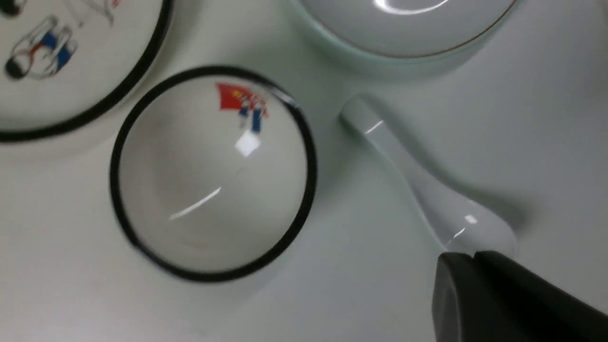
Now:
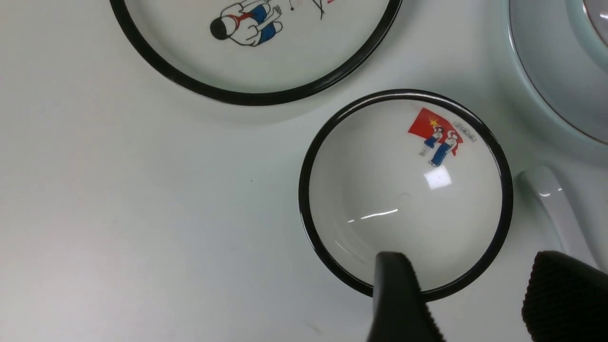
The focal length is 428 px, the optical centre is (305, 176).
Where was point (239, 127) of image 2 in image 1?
[66, 160]
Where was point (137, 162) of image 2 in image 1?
out of view
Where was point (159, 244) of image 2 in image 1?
[28, 297]
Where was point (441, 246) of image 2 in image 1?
[279, 205]
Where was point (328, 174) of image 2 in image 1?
[149, 177]
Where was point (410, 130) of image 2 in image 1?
[222, 106]
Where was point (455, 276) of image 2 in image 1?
[286, 228]
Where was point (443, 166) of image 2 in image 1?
[263, 132]
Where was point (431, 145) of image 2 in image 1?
[246, 114]
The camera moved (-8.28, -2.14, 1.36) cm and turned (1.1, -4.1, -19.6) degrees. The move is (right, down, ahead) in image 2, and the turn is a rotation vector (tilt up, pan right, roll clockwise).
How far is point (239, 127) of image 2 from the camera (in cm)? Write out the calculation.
Same point in image 1: (66, 160)
Lens distortion: small
Corrected for the turn = (66, 160) rotated by (-1.1, 4.1, 19.6) degrees = (121, 97)
Parallax in x = 121 - 239 = -118 px
Pixels from centre = 121 - 305 = -184 px
Depth = (focal length * move right - pixels from centre * move ahead) / parallax = (428 * (-8.28) - (-184) * 1.36) / (-118) = (-3543.84 - (-250.24)) / (-118) = -3293.6 / (-118) = 27.9 cm
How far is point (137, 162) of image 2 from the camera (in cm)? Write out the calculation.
Same point in image 1: out of view, so can't triangulate
Estimated depth ~ 28.3 cm
